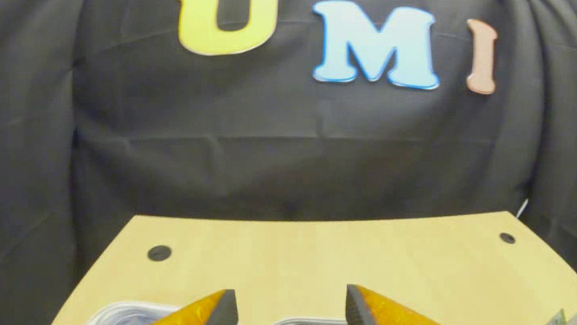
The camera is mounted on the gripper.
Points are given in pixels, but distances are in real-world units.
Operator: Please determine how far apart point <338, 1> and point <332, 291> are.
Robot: 93.4 cm.
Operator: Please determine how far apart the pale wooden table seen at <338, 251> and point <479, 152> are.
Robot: 74.5 cm.
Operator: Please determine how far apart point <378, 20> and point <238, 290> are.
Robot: 94.7 cm.
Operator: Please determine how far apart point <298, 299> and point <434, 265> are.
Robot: 32.2 cm.
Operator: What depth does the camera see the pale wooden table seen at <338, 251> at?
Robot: 52.7 cm.
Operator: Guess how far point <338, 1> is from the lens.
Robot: 68.8 cm.
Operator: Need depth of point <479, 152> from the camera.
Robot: 79.7 cm.
